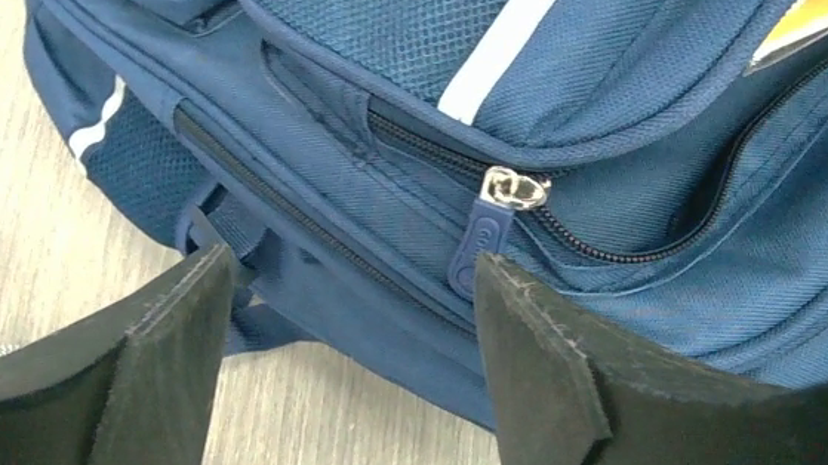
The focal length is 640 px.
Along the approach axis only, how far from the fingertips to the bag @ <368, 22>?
Roughly 5.9 cm.
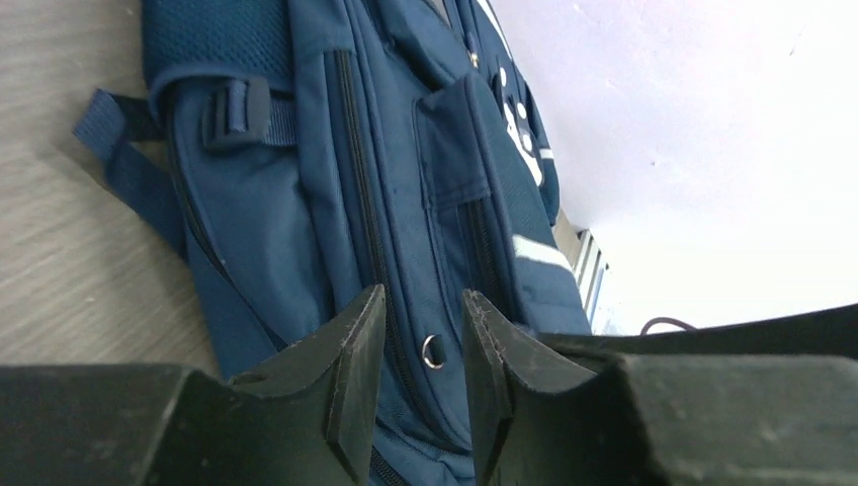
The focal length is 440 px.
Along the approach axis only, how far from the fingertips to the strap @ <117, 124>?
Roughly 10.4 cm.
